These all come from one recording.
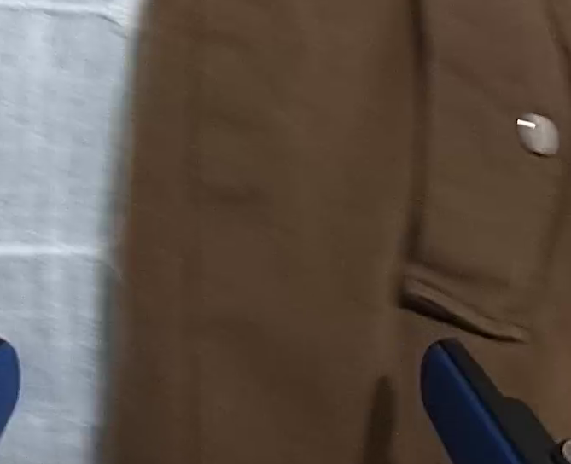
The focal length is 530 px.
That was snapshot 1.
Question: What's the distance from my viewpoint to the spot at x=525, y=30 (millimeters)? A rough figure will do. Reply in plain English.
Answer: I'd say 192 mm.

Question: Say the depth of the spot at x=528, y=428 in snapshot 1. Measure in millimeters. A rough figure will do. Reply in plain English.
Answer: Around 81 mm.

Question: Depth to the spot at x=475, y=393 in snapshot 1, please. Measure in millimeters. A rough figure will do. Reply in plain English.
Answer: Maybe 91 mm.

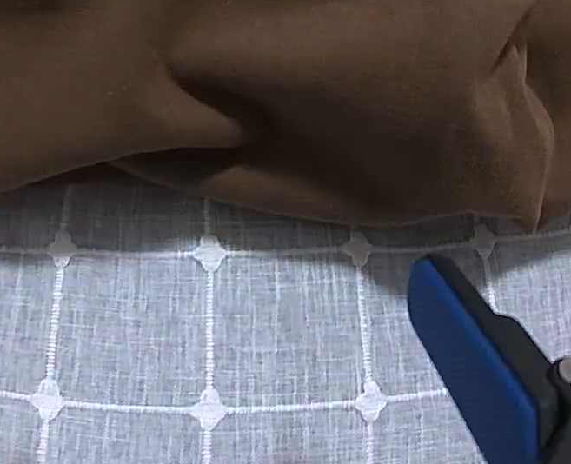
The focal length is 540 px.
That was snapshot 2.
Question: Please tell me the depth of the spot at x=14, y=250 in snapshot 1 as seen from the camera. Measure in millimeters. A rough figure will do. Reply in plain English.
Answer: Around 106 mm.

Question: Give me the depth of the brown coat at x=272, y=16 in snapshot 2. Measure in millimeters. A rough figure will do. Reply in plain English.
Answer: Approximately 187 mm.

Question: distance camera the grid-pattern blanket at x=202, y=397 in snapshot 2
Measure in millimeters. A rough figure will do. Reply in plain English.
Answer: 211 mm from the camera.

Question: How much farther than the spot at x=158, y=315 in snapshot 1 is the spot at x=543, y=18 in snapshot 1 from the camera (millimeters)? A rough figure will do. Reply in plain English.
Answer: Estimated 102 mm.

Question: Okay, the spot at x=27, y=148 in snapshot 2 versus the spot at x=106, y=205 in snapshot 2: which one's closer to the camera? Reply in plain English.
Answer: The spot at x=27, y=148 in snapshot 2 is closer to the camera.

